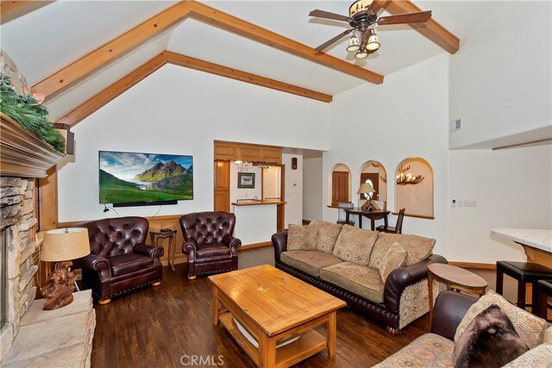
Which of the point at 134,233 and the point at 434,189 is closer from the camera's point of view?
the point at 134,233

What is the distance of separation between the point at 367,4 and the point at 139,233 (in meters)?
4.36

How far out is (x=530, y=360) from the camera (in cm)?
105

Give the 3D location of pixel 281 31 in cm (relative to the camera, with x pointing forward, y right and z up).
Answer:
(377, 8, 228)

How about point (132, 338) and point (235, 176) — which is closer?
point (132, 338)

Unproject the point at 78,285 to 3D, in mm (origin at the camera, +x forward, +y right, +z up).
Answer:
(3734, -2918, -1507)

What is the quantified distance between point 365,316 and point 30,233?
3.64m

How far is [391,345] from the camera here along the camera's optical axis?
2.45 m

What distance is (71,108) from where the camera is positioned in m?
3.67

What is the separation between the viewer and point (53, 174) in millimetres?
3756

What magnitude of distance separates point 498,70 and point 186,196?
17.5ft

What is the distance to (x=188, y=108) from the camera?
4.94 metres

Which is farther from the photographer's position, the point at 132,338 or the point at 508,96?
the point at 508,96

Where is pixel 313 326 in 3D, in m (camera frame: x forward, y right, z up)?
(2.16, 0.32, -1.22)

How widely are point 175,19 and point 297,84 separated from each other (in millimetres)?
3509

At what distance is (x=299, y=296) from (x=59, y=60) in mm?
3193

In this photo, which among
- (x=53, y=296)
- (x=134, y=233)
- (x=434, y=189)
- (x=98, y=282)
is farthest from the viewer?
(x=434, y=189)

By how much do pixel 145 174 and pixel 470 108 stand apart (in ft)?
18.2

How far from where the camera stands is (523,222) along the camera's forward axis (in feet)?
14.4

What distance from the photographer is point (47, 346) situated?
1795 millimetres

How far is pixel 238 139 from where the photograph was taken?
5.47 meters

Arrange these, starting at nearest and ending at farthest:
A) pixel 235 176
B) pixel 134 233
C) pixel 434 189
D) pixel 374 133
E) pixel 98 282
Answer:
pixel 98 282, pixel 134 233, pixel 434 189, pixel 374 133, pixel 235 176

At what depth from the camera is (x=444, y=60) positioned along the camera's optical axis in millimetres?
4605
